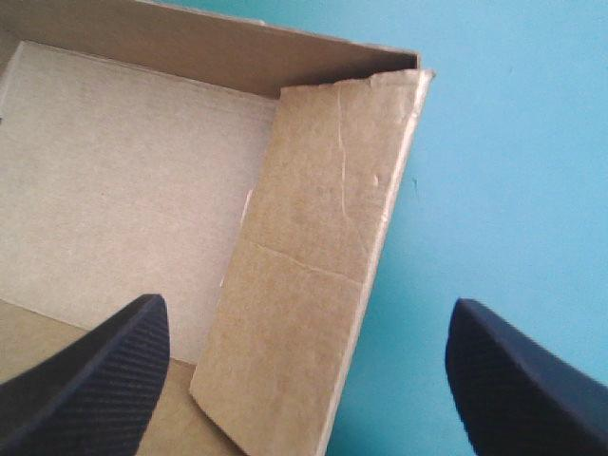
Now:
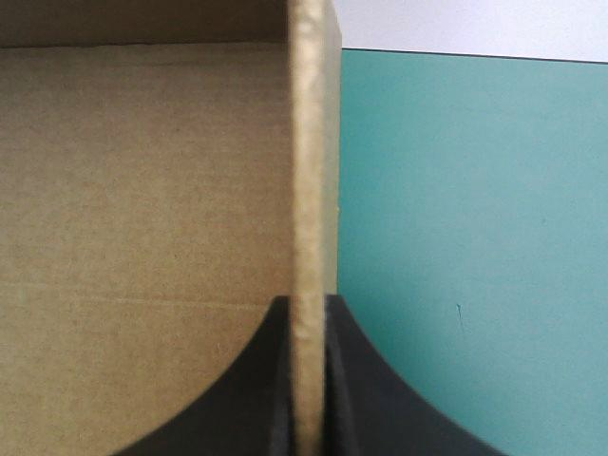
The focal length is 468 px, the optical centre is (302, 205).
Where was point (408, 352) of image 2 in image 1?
hidden
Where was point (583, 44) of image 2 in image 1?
out of view
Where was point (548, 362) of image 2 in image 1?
[507, 234]
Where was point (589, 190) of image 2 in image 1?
[551, 39]
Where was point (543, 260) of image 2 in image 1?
[502, 124]
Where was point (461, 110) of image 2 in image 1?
out of view
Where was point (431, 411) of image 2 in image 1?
on the gripper
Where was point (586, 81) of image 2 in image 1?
out of view
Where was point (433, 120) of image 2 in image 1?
out of view
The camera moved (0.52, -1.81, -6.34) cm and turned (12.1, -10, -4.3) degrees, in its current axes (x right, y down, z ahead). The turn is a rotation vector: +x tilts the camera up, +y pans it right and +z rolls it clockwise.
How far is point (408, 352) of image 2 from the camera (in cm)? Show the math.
Match in image 1: hidden, so can't triangulate
Estimated depth: about 33.8 cm
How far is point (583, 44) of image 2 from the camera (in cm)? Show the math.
Match in image 1: out of view, so can't triangulate
Estimated depth: about 39.0 cm
